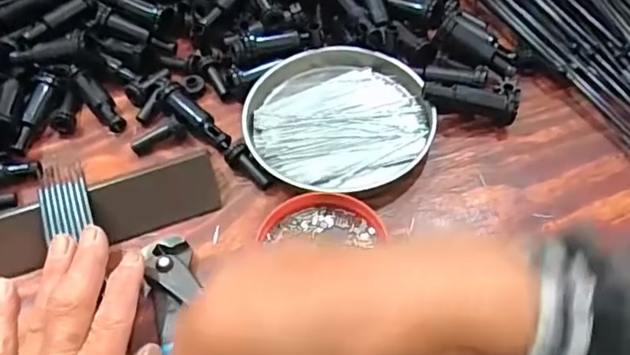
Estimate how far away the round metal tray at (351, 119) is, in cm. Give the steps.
Endpoints: (241, 119), (437, 119)
Actual span ~ 14.2 cm
Span in the image = 437 - 241 = 196 px
Focal length ~ 560 px
Depth = focal length * actual span / span in the image = 560 * 14.2 / 196 = 40.6 cm
